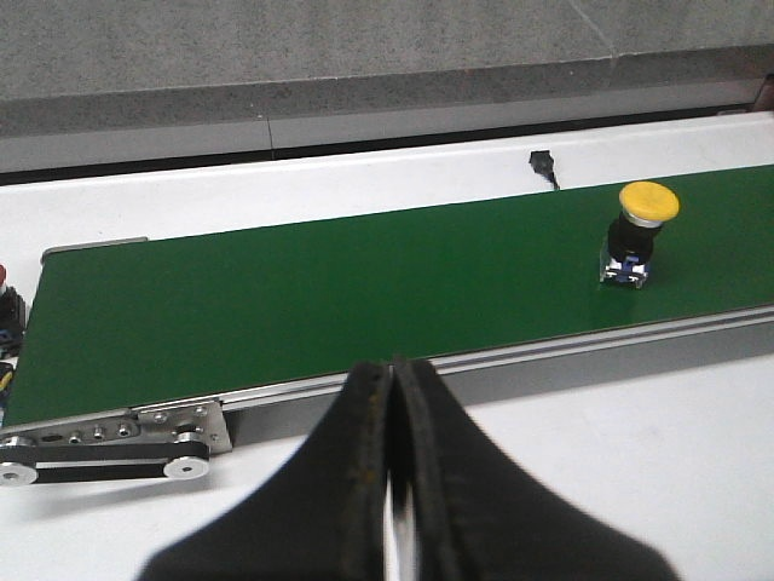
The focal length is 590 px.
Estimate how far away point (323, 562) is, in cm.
5.7
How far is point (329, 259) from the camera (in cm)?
45.6
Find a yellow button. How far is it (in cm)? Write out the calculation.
Pixel: (648, 200)
Edges: (621, 201), (677, 201)
Size in pixels = 677 - 621 = 56 px
Actual size: about 3.5 cm
Distance from the camera = focal length * actual size / size in pixels = 590 * 3.5 / 56 = 36.9 cm
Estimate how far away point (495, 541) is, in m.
0.061
